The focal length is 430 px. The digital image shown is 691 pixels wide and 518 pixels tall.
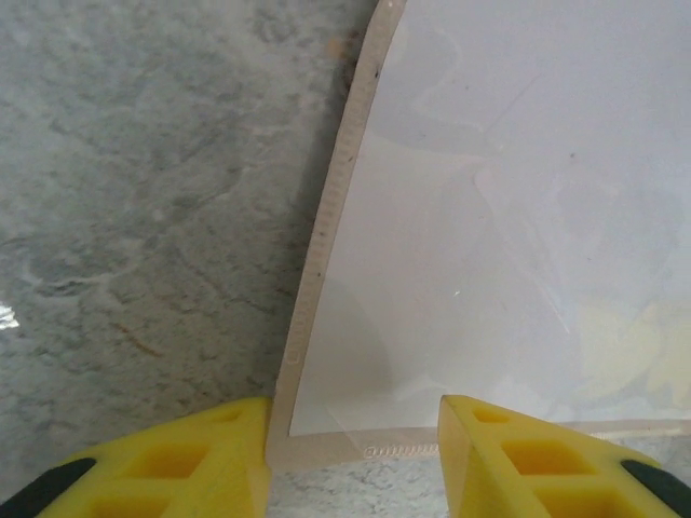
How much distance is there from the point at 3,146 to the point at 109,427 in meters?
0.06

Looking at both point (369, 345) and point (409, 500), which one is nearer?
point (369, 345)

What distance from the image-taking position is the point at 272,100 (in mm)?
78

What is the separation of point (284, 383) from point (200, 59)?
2.68 inches

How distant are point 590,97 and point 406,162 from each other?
0.181 ft

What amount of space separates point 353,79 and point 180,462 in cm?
7.7

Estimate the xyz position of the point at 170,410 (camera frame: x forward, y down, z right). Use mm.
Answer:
(89, 32, -38)

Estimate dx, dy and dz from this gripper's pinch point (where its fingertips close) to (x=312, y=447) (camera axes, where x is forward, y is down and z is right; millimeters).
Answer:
(13, 12, -11)

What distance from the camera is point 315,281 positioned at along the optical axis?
9.3cm

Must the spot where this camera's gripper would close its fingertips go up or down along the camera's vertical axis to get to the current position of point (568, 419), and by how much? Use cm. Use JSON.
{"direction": "down", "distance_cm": 2.2}

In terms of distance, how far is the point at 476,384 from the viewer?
124 mm

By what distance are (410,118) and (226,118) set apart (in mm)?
38

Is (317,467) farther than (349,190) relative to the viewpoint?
Yes

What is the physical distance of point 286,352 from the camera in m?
0.10

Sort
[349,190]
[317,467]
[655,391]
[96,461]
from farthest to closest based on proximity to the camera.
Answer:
[655,391], [317,467], [349,190], [96,461]

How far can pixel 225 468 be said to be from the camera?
0.203 feet

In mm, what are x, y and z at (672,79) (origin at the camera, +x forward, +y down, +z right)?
(117, -50, 90)

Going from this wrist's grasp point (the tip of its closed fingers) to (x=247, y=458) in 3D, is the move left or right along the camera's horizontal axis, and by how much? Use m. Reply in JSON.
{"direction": "left", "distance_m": 0.019}

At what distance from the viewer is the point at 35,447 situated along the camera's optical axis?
0.08 meters

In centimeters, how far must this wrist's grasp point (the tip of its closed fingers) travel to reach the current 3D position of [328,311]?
2.4

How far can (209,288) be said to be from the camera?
0.08 m

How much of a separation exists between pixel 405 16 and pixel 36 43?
63mm

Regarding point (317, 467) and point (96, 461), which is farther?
point (317, 467)

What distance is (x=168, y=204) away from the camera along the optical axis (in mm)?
77

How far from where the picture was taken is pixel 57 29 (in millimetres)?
63

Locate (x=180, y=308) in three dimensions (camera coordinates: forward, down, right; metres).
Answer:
(0.083, 0.010, -0.034)

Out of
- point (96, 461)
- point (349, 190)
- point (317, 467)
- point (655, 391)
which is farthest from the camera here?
point (655, 391)
